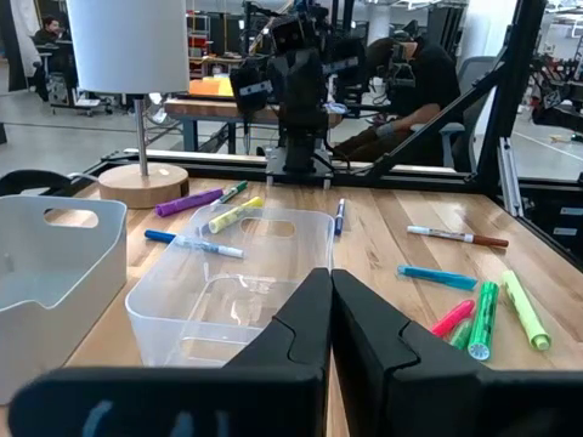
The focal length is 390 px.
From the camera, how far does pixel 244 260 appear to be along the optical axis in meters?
0.474

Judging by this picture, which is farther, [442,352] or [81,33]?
[81,33]

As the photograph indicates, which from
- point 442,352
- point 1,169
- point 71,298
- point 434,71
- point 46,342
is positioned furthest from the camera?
point 1,169

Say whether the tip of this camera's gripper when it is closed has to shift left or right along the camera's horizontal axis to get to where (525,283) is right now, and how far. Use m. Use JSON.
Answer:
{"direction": "right", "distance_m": 0.262}

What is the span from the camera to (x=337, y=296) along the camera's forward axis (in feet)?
0.289

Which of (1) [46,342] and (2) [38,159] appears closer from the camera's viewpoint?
(1) [46,342]

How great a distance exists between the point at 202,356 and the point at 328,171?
554mm

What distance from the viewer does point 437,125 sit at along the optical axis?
715 mm

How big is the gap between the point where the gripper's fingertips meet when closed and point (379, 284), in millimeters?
344

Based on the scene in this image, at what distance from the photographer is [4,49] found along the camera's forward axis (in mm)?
4207

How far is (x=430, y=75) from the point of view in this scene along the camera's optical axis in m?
1.660

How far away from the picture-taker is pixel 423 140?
729 mm

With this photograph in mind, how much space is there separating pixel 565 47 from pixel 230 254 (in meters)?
4.509

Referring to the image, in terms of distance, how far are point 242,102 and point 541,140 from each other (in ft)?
14.224

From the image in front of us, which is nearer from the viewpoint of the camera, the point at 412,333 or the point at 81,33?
the point at 412,333

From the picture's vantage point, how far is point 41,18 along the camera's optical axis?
14.455 ft

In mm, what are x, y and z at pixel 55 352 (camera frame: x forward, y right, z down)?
(295, -177, 101)

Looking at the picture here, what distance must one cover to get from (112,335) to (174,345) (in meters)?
0.124

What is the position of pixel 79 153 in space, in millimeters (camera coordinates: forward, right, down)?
(3612, -1931, -592)

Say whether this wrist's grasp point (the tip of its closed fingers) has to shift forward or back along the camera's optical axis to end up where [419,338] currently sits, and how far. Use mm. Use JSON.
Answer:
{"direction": "back", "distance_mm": 42}

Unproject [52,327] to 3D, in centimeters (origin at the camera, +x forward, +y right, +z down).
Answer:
(28.5, -17.3, 7.9)

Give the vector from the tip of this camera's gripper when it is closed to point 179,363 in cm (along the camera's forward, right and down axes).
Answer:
(14.7, -8.6, 7.5)

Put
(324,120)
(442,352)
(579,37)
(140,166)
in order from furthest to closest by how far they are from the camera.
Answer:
(579,37)
(324,120)
(140,166)
(442,352)

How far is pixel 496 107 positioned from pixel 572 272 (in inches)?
13.32

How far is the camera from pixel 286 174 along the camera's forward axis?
0.737 meters

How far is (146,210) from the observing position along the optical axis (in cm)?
59.4

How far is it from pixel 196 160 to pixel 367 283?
499mm
